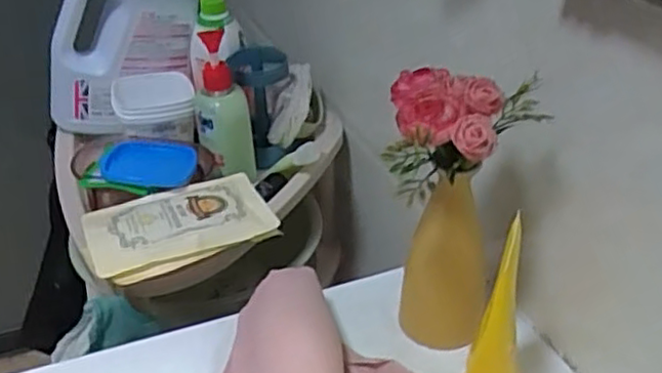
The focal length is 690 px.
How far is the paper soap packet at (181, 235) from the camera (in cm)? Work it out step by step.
Endpoints: (89, 258), (269, 206)
Real size ≈ 18.2 cm
Apparent size = sqrt((269 - 89)^2 + (258 - 206)^2) = 187 px
Distance from the camera = focal length * real size / apparent size = 690 * 18.2 / 187 = 67.2 cm
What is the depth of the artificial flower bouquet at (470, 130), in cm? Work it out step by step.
Endpoints: (395, 117), (553, 117)
Real size ≈ 10.9 cm
Apparent size = 553 - 395 = 158 px
Distance from the camera = focal length * real size / apparent size = 690 * 10.9 / 158 = 47.6 cm
